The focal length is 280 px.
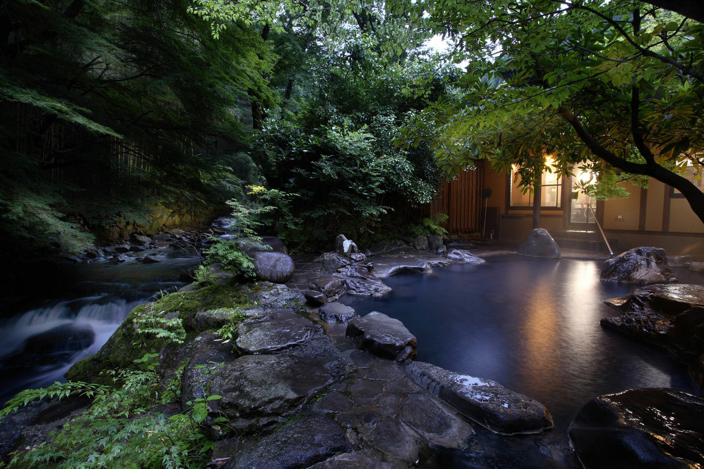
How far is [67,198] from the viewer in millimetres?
4730

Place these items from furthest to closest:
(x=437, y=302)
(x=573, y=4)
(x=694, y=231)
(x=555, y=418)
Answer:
(x=694, y=231) → (x=437, y=302) → (x=555, y=418) → (x=573, y=4)

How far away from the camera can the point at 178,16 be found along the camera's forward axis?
5559 millimetres

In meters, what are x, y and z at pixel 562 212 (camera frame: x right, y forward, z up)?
(8.34, 11.18, 0.88)

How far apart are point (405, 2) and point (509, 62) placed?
122cm

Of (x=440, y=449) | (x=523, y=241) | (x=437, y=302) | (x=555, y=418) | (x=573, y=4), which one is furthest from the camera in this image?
(x=523, y=241)

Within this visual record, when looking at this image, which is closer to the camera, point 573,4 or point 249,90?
point 573,4

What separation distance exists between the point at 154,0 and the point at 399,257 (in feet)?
25.8

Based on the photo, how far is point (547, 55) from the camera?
5.06 feet

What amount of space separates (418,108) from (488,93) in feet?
26.8

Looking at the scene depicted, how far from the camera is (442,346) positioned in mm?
3508

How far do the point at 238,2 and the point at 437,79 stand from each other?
19.4 feet

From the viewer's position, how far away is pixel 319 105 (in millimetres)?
8367

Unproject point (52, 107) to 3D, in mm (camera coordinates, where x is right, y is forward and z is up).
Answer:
(-3710, 3502, 1579)

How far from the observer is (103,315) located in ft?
15.7

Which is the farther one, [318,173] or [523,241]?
[523,241]

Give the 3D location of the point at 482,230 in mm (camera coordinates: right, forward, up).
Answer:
(5991, 13016, 195)

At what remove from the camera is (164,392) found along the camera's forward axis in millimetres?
2506

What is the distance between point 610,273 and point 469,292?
348 centimetres

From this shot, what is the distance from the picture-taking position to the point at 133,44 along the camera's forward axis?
5.39m

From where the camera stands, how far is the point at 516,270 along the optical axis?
24.4 feet

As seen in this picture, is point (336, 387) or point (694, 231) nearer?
point (336, 387)

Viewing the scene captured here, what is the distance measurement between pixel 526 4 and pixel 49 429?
465 cm
